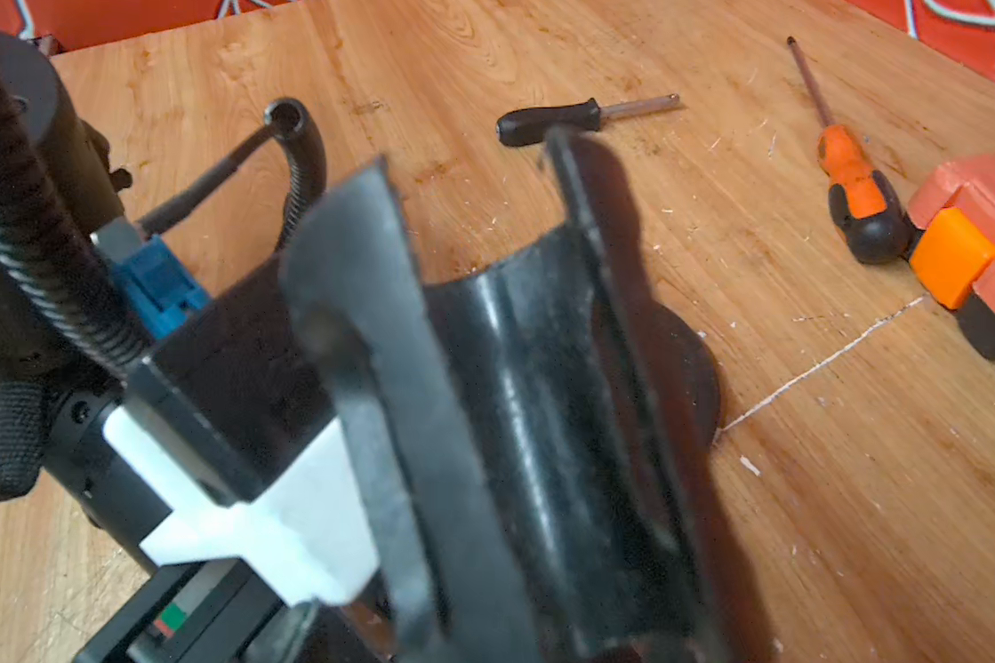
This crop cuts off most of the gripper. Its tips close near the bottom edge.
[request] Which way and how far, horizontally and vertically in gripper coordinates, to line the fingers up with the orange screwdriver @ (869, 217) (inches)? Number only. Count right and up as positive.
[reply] [8.1, -1.0]
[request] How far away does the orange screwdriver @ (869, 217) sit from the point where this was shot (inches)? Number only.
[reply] 13.0
